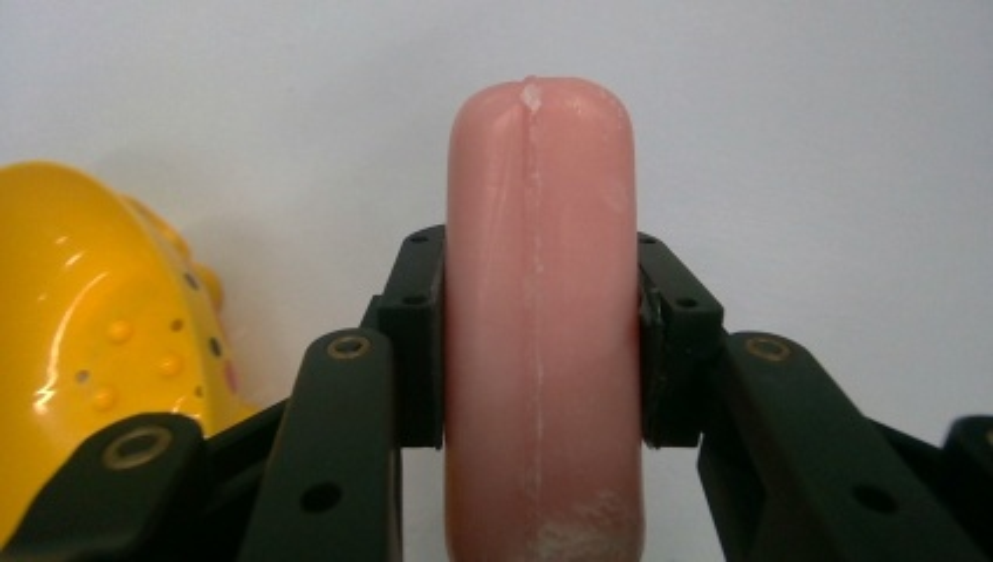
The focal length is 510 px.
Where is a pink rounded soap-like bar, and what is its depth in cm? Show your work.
Position in the image: (542, 406)
Edges: (445, 322), (635, 318)
Apparent span = √((635 − 445)² + (322 − 318)²) = 190 px
Actual span ≈ 3.0 cm
Distance = focal length × actual span / apparent span = 510 × 3.0 / 190 = 8.1 cm
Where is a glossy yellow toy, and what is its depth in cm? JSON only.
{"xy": [115, 347], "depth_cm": 16.0}
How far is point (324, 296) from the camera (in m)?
0.191
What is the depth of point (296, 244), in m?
0.196
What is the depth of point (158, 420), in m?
0.062
